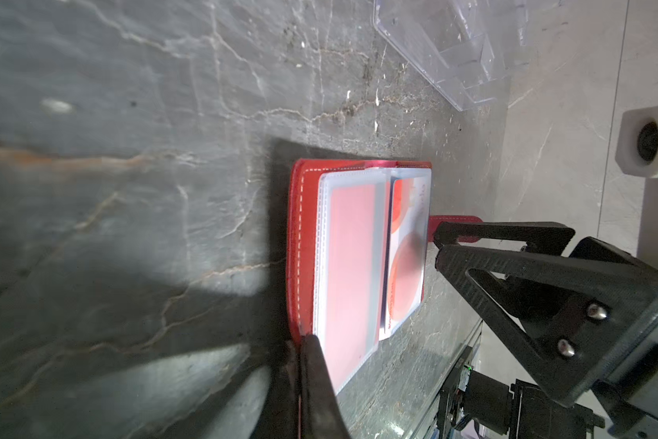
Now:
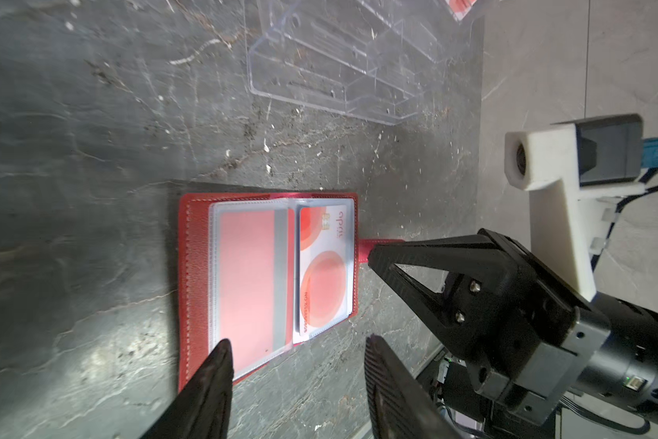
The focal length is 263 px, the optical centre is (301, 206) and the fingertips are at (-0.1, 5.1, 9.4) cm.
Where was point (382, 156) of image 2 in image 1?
[449, 142]
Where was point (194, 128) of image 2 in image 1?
[325, 50]
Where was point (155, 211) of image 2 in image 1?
[282, 147]
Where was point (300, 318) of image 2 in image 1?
[386, 314]
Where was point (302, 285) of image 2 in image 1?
[389, 275]
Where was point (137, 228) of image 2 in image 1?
[263, 166]
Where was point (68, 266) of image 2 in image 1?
[189, 200]
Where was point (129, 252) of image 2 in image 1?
[252, 195]
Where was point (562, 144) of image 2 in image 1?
out of view
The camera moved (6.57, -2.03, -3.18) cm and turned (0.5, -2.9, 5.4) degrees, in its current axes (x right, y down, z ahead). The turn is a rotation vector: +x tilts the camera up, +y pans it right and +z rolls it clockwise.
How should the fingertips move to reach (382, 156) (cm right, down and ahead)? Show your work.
In image 1: (449, 142)
Lens distortion: small
Without the rotation = (449, 142) rotated by (-0.5, 2.9, -5.4) degrees = (460, 128)
Shift in x = 460 - 382 = 78 px
Pixels from centre = 460 - 301 = 159 px
Depth = (focal length × move right - pixels from centre × move ahead) / shift = (263 × 6.57 - 159 × (-3.18)) / 78 = (1727.91 - (-505.62)) / 78 = 2233.53 / 78 = 28.6 cm
Right of the camera ≈ 8.8 cm
Down from the camera ≈ -5.1 cm
From the fingertips = (right, down, depth) - fingertips = (8.8, -5.1, 28.6) - (-0.1, 5.1, 9.4) = (8.9, -10.2, 19.2) cm
Between the fingers? no
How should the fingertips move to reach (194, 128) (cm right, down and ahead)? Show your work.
In image 1: (325, 50)
Lens distortion: small
Without the rotation = (325, 50) rotated by (-0.5, 2.9, -5.4) degrees = (324, 50)
Shift in x = 324 - 194 = 130 px
Pixels from centre = 324 - 301 = 23 px
Depth = (focal length × move right - pixels from centre × move ahead) / shift = (263 × 6.57 - 23 × (-3.18)) / 130 = (1727.91 - (-73.14)) / 130 = 1801.05 / 130 = 13.9 cm
Right of the camera ≈ -5.6 cm
Down from the camera ≈ -3.8 cm
From the fingertips = (right, down, depth) - fingertips = (-5.6, -3.8, 13.9) - (-0.1, 5.1, 9.4) = (-5.5, -8.9, 4.5) cm
Between the fingers? no
